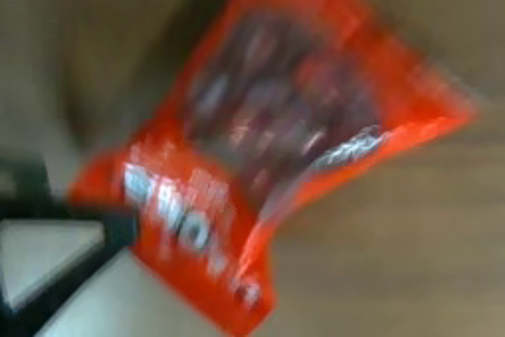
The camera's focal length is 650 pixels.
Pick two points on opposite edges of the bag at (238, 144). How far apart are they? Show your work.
Actual size ~ 15.0 cm
Opposite edges: (136, 244), (373, 14)
Size in pixels = sqrt((373 - 136)**2 + (244 - 14)**2) = 330 px
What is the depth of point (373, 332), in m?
0.32
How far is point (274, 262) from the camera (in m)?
0.32
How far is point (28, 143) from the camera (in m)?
0.34
